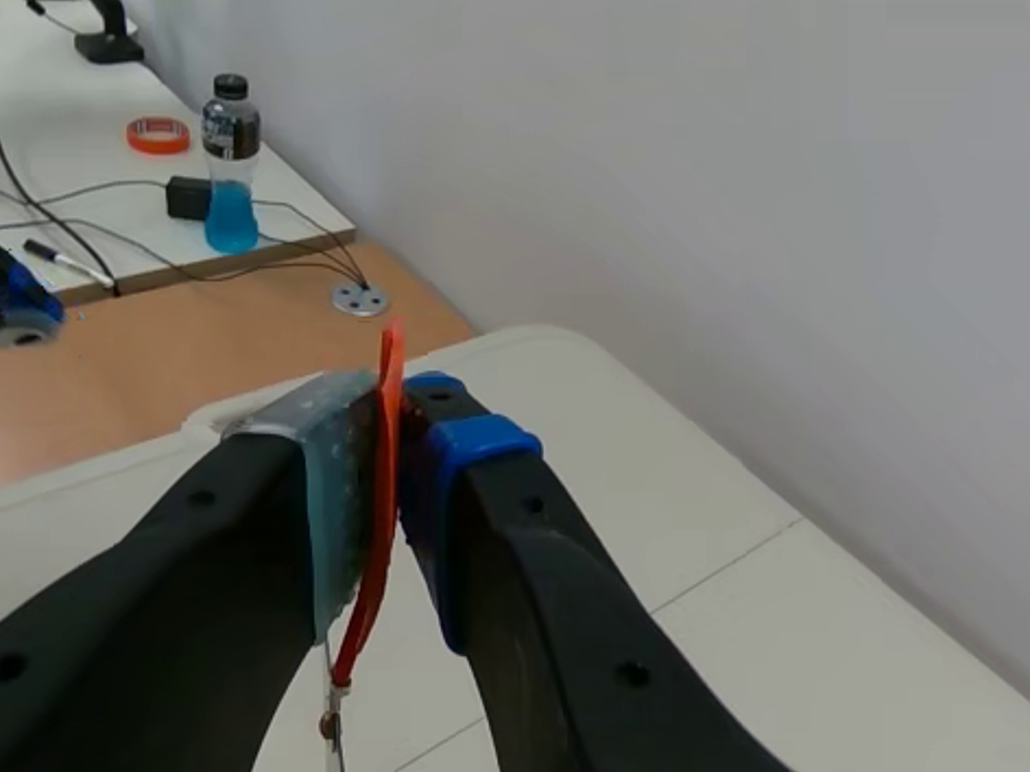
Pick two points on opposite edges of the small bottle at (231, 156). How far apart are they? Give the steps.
Physical span ≈ 22.4 cm
Opposite edges: (231, 75), (231, 251)
Span in pixels = 251 − 75 = 176 px
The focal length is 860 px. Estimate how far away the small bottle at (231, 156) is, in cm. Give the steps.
Depth = focal length × physical span / span in pixels = 860 × 22.4 / 176 = 109.5 cm
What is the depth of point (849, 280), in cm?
67.2
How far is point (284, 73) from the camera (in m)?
1.264
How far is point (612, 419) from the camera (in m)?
0.658
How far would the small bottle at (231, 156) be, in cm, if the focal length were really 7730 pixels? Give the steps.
Depth = focal length × physical span / span in pixels = 7730 × 22.4 / 176 = 983.8 cm
